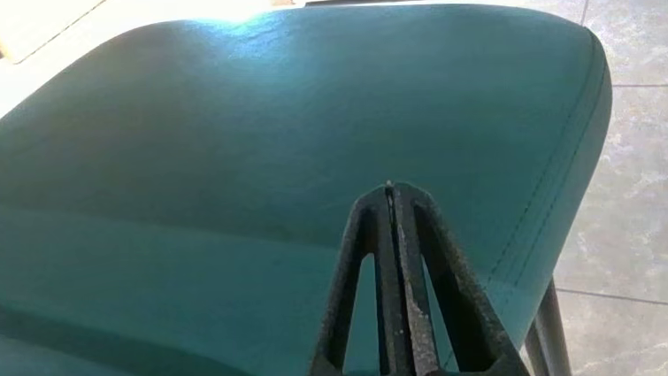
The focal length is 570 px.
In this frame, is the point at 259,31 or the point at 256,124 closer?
the point at 256,124

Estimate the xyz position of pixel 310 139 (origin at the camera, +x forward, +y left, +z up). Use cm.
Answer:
(28.7, 1.2, 2.4)

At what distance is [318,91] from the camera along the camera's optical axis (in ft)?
1.040

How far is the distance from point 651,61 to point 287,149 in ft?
4.164

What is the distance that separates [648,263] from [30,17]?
2465 millimetres

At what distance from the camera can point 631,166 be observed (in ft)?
3.486

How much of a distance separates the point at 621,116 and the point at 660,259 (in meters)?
0.393

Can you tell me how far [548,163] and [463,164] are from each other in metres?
0.034

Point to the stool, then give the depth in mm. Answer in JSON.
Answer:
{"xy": [266, 125], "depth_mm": 308}

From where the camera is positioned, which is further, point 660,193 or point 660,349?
point 660,193

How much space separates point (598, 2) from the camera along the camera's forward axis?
1.521m

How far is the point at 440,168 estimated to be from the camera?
0.806ft

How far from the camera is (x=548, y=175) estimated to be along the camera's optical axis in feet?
0.750

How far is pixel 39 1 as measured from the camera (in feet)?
8.022

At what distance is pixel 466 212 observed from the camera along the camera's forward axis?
0.225 metres

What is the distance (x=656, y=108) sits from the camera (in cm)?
116.5

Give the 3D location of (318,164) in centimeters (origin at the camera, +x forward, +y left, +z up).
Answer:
(27.1, 0.7, 1.1)

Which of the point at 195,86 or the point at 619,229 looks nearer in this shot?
the point at 195,86
